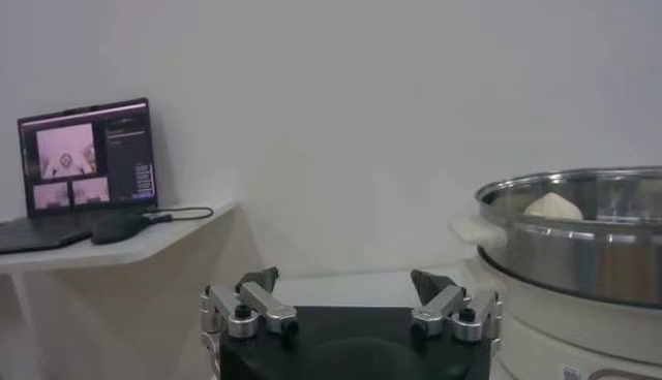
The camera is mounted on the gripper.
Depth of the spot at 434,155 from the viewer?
72.5 cm

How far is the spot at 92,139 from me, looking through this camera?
80.3 cm

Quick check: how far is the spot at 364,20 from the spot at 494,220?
52.1 cm

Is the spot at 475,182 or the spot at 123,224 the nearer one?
the spot at 123,224

